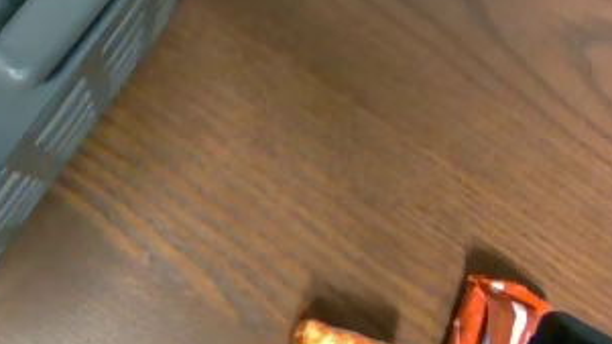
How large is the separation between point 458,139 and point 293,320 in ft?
0.468

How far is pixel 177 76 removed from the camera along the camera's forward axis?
0.374m

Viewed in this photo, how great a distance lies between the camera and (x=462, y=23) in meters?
0.415

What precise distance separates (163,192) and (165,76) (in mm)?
67

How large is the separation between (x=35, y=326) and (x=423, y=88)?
259mm

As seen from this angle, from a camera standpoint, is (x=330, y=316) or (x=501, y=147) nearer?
(x=330, y=316)

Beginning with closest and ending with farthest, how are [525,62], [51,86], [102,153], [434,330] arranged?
[51,86]
[102,153]
[434,330]
[525,62]

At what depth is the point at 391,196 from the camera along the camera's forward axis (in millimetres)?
393

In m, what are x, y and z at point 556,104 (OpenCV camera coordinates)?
(0.148, -0.042, 0.421)

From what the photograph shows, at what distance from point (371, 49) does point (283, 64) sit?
0.054 meters

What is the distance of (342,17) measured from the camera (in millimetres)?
399

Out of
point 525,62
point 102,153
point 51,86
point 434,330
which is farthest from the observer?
point 525,62

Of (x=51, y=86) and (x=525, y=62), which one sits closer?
(x=51, y=86)

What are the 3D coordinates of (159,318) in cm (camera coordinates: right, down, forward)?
(-8.0, 7.9, 35.8)

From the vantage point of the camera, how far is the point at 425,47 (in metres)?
0.408

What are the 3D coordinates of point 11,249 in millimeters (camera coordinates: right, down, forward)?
(-160, 43, 345)

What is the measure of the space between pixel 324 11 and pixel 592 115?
0.570 feet

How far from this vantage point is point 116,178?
0.361 m

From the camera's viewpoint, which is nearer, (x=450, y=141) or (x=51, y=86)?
(x=51, y=86)

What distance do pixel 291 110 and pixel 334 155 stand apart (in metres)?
0.036

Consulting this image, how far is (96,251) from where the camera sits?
1.163 feet

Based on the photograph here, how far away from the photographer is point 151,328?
14.05 inches

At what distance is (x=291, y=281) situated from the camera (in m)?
0.375
